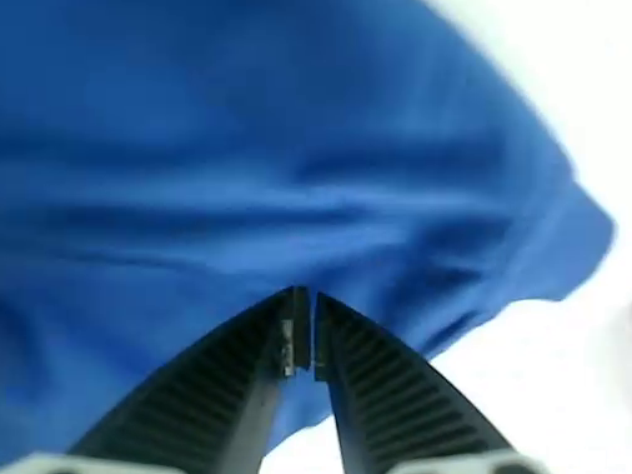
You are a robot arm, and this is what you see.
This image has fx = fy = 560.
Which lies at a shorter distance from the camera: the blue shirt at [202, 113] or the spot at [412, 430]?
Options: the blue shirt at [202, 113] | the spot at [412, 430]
the spot at [412, 430]
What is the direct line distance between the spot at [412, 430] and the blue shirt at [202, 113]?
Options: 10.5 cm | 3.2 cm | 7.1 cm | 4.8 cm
10.5 cm
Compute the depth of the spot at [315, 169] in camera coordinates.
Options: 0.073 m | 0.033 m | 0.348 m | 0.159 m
0.159 m
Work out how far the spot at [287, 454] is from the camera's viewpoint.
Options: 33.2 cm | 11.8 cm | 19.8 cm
19.8 cm
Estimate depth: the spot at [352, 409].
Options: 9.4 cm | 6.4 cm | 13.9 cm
9.4 cm
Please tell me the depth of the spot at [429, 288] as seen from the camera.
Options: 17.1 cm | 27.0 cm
17.1 cm
